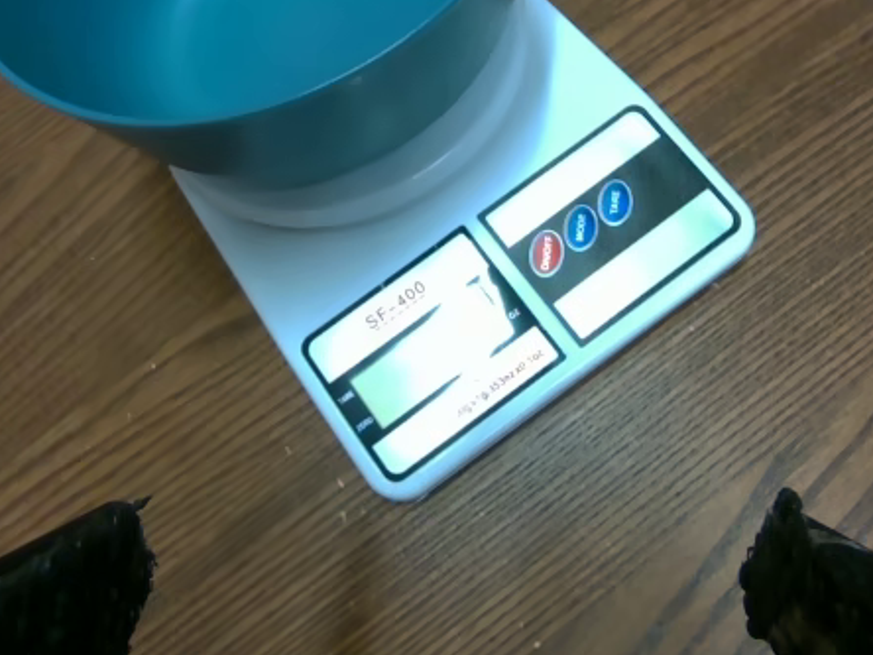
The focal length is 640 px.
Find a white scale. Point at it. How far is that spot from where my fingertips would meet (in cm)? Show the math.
Where the fingertips would meet: at (453, 540), depth ≈ 9.5 cm
White scale: at (451, 274), depth ≈ 21.1 cm
Ahead = object depth - fingertip depth = 21.1 - 9.5 = 11.6 cm
Right of the fingertips ≈ -0.2 cm
Down from the fingertips ≈ -4.7 cm
Distance = sqrt(ahead^2 + right^2 + down^2) = sqrt(11.6^2 + (-0.2)^2 + (-4.7)^2) = 12.5 cm
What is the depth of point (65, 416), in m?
0.24
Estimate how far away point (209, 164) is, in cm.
17.0
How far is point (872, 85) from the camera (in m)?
0.23
